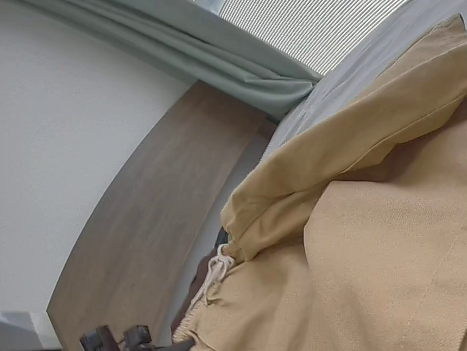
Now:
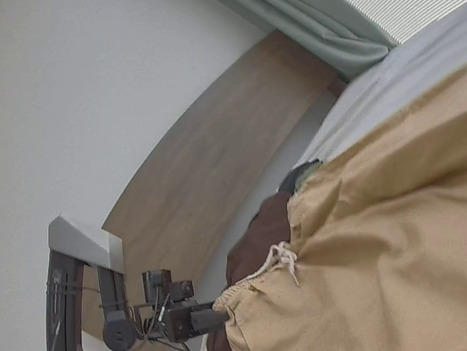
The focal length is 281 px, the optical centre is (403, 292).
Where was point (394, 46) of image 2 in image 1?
[318, 80]
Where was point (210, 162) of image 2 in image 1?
[146, 227]
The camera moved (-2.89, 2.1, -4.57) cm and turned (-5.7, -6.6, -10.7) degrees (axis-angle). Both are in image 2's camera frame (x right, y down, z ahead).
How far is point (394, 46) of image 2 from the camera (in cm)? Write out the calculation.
In image 1: (318, 80)
Lens distortion: too large to triangulate
Depth: about 99.9 cm
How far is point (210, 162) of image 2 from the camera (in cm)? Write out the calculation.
In image 1: (146, 227)
Lens distortion: too large to triangulate
Depth: about 85.7 cm
